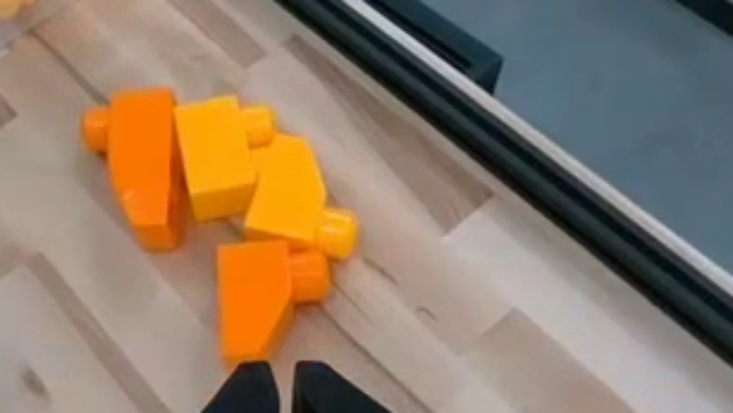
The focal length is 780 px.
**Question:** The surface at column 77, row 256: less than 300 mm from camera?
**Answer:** no

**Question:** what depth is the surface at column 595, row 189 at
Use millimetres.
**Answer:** The picture puts the surface at column 595, row 189 at a depth of 453 mm.

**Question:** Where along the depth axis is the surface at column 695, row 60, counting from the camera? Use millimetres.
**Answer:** The picture puts the surface at column 695, row 60 at a depth of 1640 mm.

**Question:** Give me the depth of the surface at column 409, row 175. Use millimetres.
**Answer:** The camera depth at the surface at column 409, row 175 is 470 mm.

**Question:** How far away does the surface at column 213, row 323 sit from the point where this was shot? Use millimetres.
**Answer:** The z-distance from the camera to the surface at column 213, row 323 is 416 mm.

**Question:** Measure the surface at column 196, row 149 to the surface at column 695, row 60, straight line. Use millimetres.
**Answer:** The segment joining the surface at column 196, row 149 and the surface at column 695, row 60 has a length of 1418 mm.

